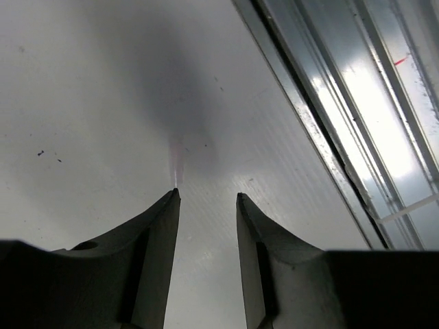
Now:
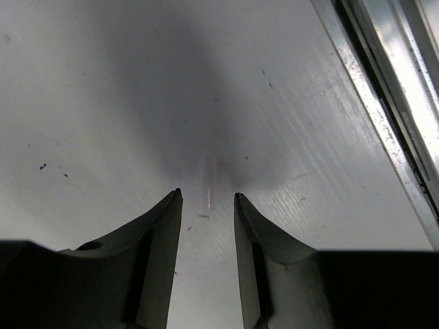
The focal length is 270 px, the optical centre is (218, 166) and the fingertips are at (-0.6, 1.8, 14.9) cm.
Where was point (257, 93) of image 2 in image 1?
[212, 94]
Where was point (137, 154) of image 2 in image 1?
[119, 142]
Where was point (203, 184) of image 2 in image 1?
[171, 168]
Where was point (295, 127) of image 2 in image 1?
[241, 122]
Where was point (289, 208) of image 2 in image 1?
[240, 188]
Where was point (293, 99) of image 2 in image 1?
[239, 99]
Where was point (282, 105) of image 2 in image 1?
[231, 104]
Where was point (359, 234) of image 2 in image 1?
[297, 211]
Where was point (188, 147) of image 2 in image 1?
[159, 136]
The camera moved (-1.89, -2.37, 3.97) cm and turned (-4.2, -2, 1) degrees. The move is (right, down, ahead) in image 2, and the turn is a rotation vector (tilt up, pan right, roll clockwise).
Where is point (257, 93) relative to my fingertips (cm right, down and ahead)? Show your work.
In image 1: (212, 94)
Lens distortion: small
Without the rotation = (212, 94) rotated by (4.2, 2, -1) degrees = (220, 72)
Disparity in x = 220 − 257 = -37 px
Pixels from centre = 220 − 218 = 2 px
Depth = (focal length × move right − pixels from centre × move ahead) ÷ disparity = (270 × (-1.89) − 2 × 3.97) ÷ (-37) = (-510.3 − 7.94) ÷ (-37) = -518.24 ÷ (-37) = 14.0 cm
Right of the camera = (x − centre x) × depth ÷ focal length = (257 − 218) × 14.0 ÷ 270 = 2.0 cm
Down from the camera = (y − centre y) × depth ÷ focal length = (93 − 166) × 14.0 ÷ 270 = -3.8 cm
From the fingertips = (right, down, depth) − fingertips = (2.0, -3.8, 14.0) − (-0.6, 1.8, 14.9) = (2.6, -5.6, -0.9) cm
Is that point where the fingertips would close? no
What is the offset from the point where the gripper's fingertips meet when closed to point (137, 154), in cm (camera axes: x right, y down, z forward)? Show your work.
In image 1: (119, 142)
Lens distortion: small
Without the rotation = (119, 142) rotated by (4.2, 2, -1) degrees = (128, 124)
Disparity in y = 124 − 154 = -30 px
Pixels from centre = 124 − 166 = -42 px
Depth = (focal length × move down − pixels from centre × move ahead) ÷ disparity = (270 × (-2.37) − (-42) × 3.97) ÷ (-30) = (-639.9 − (-166.74)) ÷ (-30) = -473.16 ÷ (-30) = 15.8 cm
Right of the camera = (x − centre x) × depth ÷ focal length = (137 − 218) × 15.8 ÷ 270 = -4.7 cm
Down from the camera = (y − centre y) × depth ÷ focal length = (154 − 166) × 15.8 ÷ 270 = -0.7 cm
From the fingertips = (right, down, depth) − fingertips = (-4.7, -0.7, 15.8) − (-0.6, 1.8, 14.9) = (-4.1, -2.5, 0.9) cm
Is that point where the fingertips would close? no
